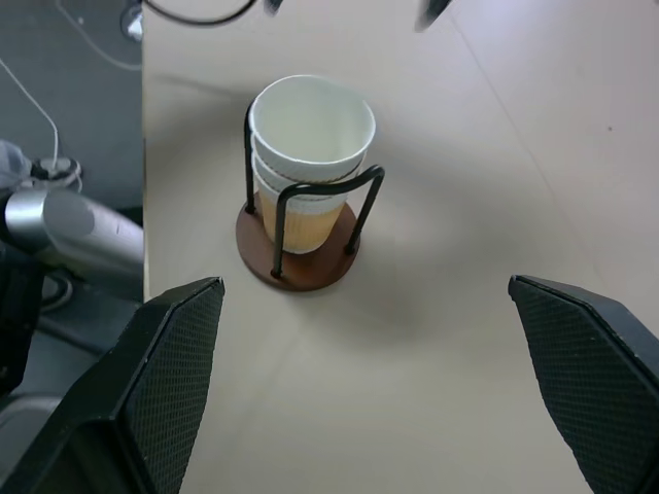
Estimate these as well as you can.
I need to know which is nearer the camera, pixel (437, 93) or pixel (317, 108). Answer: pixel (317, 108)
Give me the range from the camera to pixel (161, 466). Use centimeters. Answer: 6.5 cm
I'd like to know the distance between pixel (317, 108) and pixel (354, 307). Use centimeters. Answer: 15.3 cm
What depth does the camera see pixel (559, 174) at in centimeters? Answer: 41.9 cm
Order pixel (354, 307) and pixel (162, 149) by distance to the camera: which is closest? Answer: pixel (354, 307)
